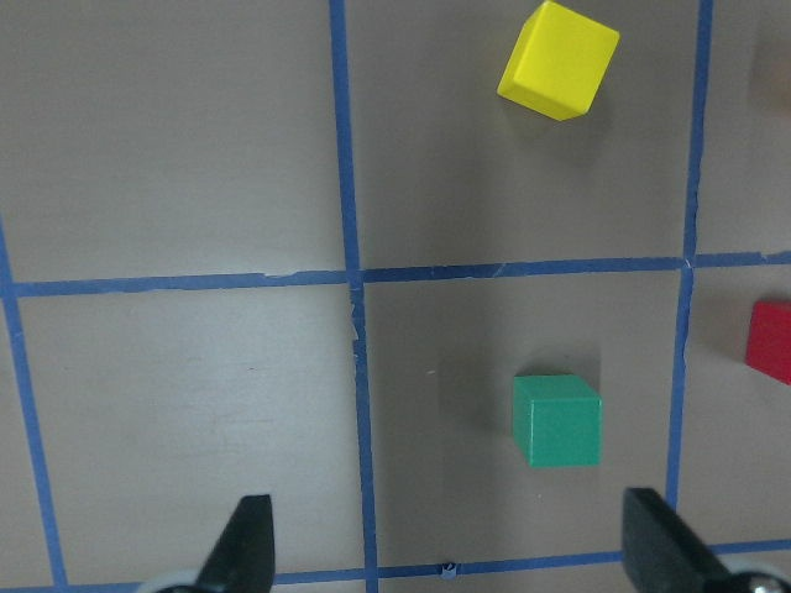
In the left-right direction, the red block at (770, 326) is displaced from the claw by 10.0 inches right.
Aiming the end effector at the red block at (770, 326) requires, in the camera image, a move up.
With respect to the gripper tips, the lateral displacement of the green block at (556, 407) is 3.6 inches right.
